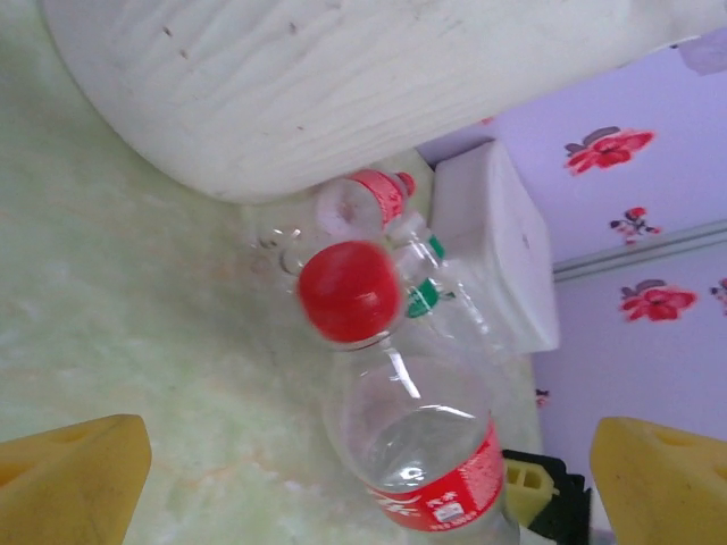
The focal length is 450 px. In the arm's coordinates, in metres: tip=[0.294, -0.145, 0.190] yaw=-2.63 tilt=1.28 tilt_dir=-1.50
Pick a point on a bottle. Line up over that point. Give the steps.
Bottle: pixel (410, 425)
Where the gripper would land: (23, 462)
Offset right in the image ≈ 0.065 m
Offset up in the image ≈ 0.012 m
Image right, in the arm's axes = (cos(yaw), sin(yaw)) = (cos(-2.63), sin(-2.63)) = (-0.872, -0.490)
Image up, in the arm's axes = (-sin(yaw), cos(yaw)) = (0.490, -0.872)
Move = offset right · image right + offset up · image up = 0.065 · (-0.872, -0.490) + 0.012 · (0.490, -0.872) = (-0.051, -0.042) m
New position = tip + move = (0.294, -0.145) + (-0.051, -0.042) = (0.243, -0.187) m
Distance to move = √((-0.051)² + (-0.042)²) = 0.066 m
Already lined up (within 0.02 m)? 0.066 ≥ 0.02, so no
